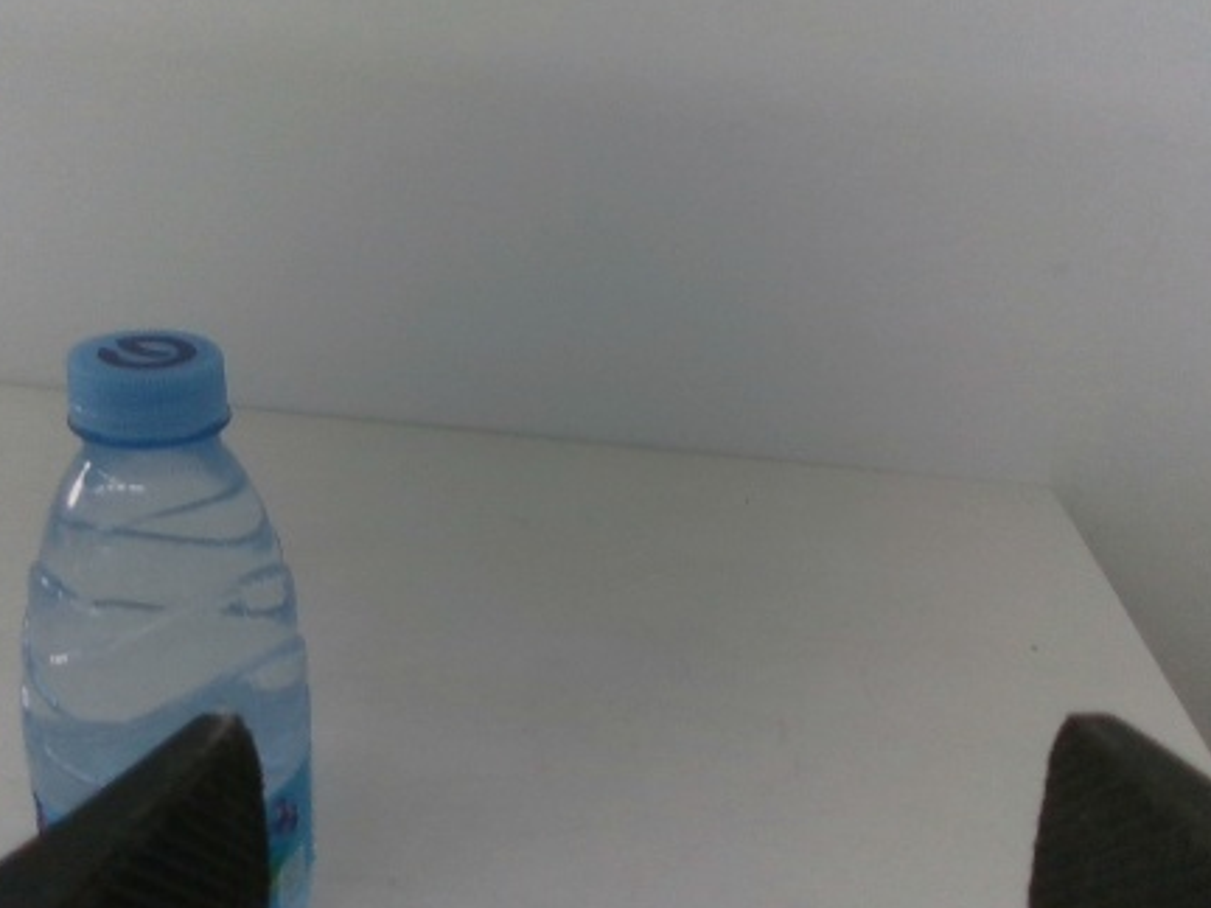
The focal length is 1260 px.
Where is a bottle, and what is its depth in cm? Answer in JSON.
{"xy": [166, 643], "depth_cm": 27.5}
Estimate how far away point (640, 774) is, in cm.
41.6
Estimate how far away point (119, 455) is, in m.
0.26
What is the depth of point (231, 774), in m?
0.11
